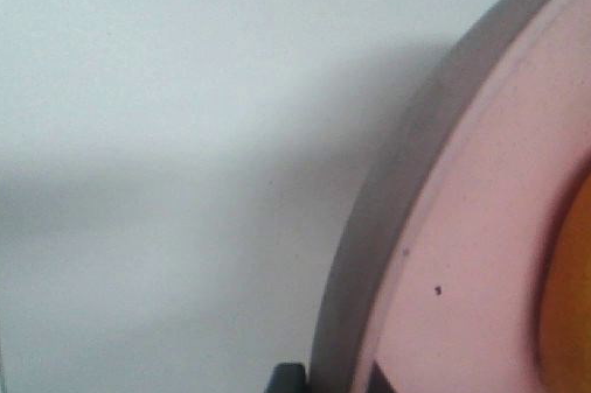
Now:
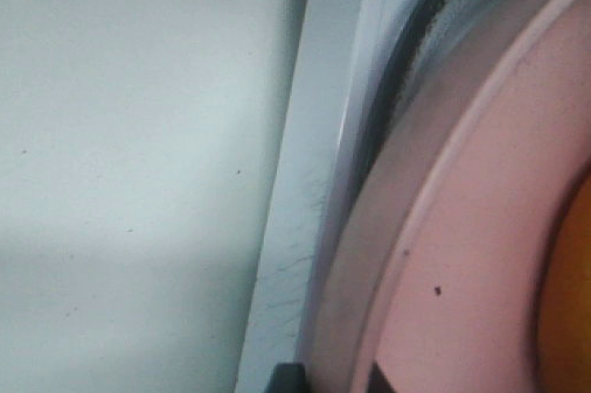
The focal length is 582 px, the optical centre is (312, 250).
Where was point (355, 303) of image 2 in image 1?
moved
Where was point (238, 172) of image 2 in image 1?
out of view
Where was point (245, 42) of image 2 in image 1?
out of view
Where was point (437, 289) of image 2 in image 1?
moved
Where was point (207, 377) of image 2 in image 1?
out of view
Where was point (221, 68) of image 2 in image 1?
out of view
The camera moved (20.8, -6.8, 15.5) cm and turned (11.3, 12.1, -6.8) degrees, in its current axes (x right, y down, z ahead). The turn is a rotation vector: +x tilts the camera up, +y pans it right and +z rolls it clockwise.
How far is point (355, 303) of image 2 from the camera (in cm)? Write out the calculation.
Match in image 1: it moved, so can't triangulate
Depth by eye ≈ 9.1 cm
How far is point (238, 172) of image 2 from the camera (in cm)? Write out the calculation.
Match in image 1: out of view, so can't triangulate
Depth by eye ≈ 19.9 cm
